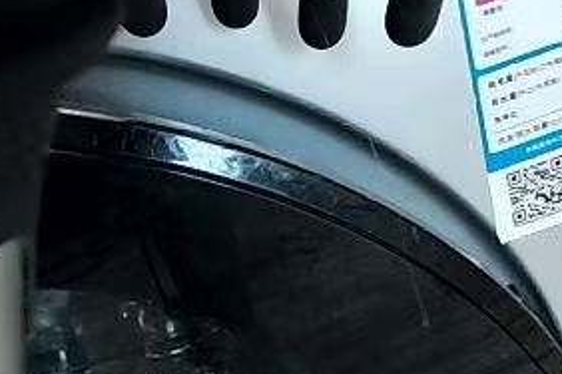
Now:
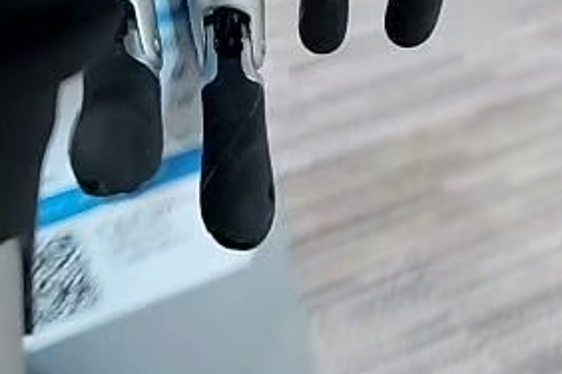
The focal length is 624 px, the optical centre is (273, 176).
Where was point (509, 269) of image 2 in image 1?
out of view
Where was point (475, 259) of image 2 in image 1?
out of view
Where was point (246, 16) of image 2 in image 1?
moved
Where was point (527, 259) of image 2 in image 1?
out of view
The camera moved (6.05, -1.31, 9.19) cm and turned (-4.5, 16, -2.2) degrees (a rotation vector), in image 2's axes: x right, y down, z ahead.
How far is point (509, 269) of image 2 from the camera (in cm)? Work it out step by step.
Same point in image 1: out of view, so can't triangulate
Depth by eye ≈ 78.3 cm
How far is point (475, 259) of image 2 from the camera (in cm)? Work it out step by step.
Same point in image 1: out of view, so can't triangulate
Depth by eye ≈ 80.7 cm
